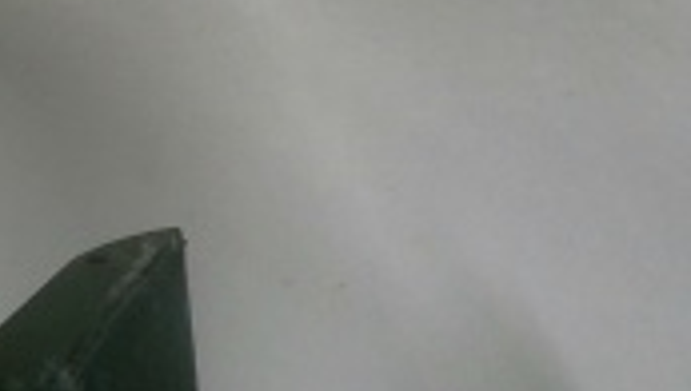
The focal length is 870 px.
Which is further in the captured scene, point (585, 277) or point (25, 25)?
point (25, 25)

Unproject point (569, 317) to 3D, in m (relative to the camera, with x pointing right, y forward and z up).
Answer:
(0.042, 0.157, -0.023)

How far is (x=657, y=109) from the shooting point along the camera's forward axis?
0.177m

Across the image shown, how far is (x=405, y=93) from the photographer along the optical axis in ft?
0.610

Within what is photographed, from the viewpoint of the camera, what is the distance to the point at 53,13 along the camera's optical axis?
8.15 inches

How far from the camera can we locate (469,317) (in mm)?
159

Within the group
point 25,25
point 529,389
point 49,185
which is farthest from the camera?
point 25,25

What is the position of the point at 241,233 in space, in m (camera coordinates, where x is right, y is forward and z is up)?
(-0.020, 0.173, -0.008)

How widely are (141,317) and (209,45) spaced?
0.380 ft

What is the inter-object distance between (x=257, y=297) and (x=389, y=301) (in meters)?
0.025

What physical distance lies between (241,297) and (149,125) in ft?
0.149

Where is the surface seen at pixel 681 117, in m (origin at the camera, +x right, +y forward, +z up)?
(0.070, 0.176, 0.016)

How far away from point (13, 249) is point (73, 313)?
0.328 ft

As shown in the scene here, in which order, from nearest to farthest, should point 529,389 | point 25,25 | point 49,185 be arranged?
point 529,389 → point 49,185 → point 25,25

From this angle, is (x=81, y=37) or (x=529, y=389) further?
(x=81, y=37)

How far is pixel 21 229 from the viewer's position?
0.586 ft

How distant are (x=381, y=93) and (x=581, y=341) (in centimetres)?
6.8

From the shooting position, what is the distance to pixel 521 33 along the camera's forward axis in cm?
19.1

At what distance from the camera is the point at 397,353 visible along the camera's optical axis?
157 mm

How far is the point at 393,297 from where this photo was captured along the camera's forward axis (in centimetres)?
16.3

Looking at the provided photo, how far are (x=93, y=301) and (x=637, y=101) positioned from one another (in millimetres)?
130

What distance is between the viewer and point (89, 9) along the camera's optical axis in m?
0.207

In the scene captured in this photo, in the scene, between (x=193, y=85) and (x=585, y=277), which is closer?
(x=585, y=277)
